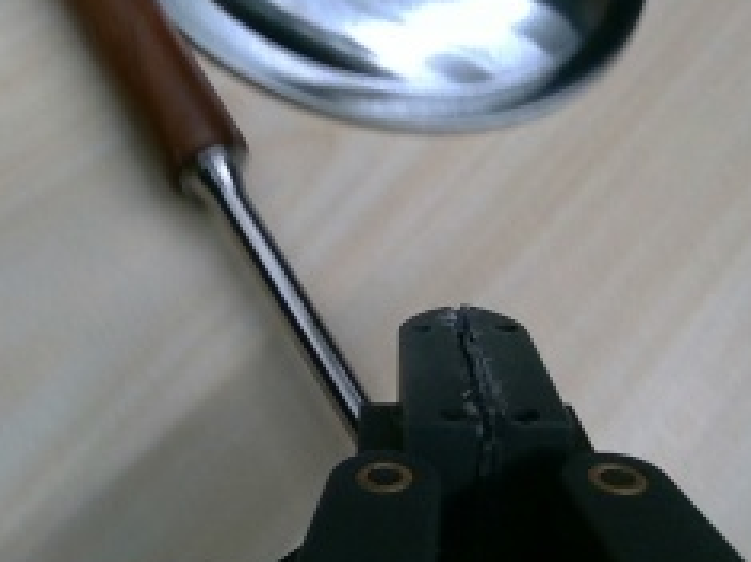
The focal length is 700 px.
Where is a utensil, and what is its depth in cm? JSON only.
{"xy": [417, 33], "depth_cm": 16.7}
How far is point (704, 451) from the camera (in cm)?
15.5
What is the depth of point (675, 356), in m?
0.160
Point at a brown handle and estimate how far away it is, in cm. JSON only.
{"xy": [167, 87], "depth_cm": 14.1}
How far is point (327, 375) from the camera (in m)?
0.135
